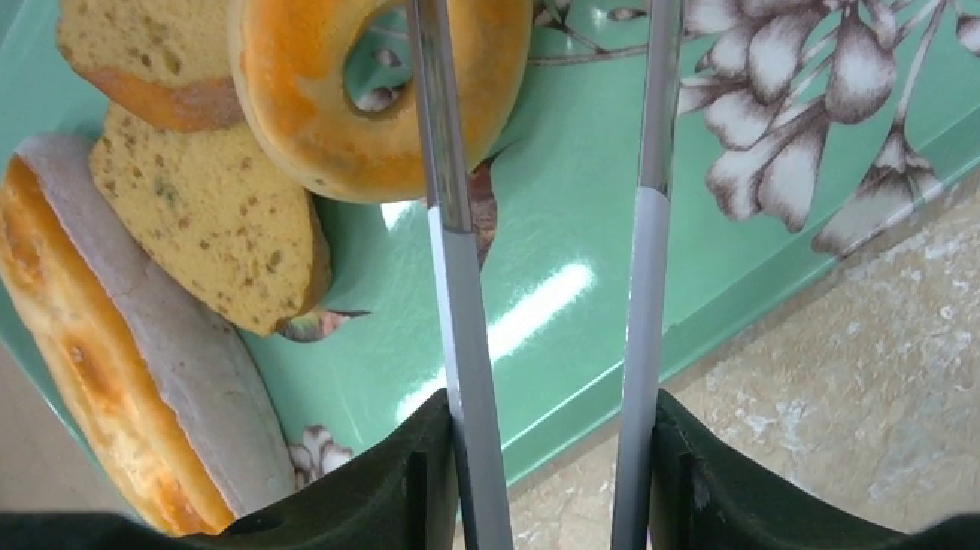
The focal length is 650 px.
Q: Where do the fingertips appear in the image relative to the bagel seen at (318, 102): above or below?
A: below
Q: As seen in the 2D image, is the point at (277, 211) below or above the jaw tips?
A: above
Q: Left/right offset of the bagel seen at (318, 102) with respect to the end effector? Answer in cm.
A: 6.6 cm left
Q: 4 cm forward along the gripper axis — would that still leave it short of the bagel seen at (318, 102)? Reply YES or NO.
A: YES
